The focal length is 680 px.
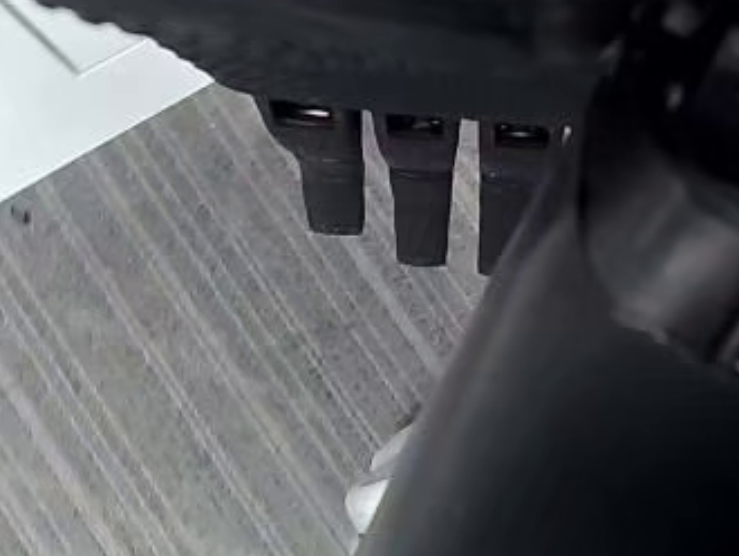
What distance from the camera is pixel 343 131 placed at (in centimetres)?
11.9

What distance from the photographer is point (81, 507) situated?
2.199ft

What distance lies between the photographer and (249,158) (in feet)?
2.257

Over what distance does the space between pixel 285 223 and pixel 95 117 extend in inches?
7.26

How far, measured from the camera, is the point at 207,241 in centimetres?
68.3

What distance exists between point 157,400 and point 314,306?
158 millimetres

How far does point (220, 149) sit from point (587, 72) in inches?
26.08

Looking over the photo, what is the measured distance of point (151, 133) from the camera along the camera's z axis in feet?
2.323

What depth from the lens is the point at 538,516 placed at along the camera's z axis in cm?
5.9

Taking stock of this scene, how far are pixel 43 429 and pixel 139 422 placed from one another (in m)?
0.083

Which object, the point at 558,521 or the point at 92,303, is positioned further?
the point at 92,303

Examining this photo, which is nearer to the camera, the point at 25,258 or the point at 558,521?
the point at 558,521

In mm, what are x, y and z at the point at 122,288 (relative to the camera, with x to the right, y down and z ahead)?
(-216, 9, 690)

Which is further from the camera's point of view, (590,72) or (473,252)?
(473,252)

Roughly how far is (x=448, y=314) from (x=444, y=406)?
57.1cm

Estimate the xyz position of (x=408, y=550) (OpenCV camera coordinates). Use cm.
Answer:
(0.4, 2.7, 6.8)

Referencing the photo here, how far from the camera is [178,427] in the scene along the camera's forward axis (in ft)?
2.172

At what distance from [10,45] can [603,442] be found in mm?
610

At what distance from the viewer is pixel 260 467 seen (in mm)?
642

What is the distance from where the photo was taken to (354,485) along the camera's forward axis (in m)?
0.624

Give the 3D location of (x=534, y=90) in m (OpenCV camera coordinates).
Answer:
(0.016, -0.019, 0.066)
